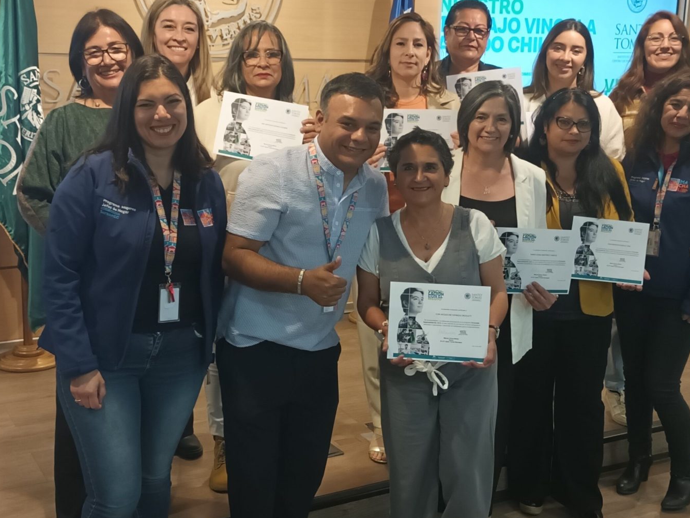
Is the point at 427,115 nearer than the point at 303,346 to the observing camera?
No

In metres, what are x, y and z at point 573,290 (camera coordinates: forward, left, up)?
(3.12, -0.77, -0.11)

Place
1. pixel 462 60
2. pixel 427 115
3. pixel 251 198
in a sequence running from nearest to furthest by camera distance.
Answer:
pixel 251 198 < pixel 427 115 < pixel 462 60

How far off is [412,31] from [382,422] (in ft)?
4.57

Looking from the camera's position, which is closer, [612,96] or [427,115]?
[427,115]

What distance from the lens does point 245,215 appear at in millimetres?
2439

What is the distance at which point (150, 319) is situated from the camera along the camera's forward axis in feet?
7.51

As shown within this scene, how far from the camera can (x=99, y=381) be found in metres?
2.23

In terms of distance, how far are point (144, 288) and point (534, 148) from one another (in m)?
1.50

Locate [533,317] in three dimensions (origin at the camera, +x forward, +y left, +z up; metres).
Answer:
(3.10, -0.63, -0.20)

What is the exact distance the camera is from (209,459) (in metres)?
3.58

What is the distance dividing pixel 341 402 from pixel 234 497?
153cm

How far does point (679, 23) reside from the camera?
159 inches

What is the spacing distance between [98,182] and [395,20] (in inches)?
59.9

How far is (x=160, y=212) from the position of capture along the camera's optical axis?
7.48 ft

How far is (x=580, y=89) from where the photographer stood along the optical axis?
10.2 ft

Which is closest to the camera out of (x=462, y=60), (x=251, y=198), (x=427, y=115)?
(x=251, y=198)

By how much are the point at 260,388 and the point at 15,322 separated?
269 cm

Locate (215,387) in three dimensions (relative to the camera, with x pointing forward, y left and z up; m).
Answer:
(3.28, 0.45, -0.45)

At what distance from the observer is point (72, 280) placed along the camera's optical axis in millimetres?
2235

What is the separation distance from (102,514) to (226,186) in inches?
42.5

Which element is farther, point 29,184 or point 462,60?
point 462,60

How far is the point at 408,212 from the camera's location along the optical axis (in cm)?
271
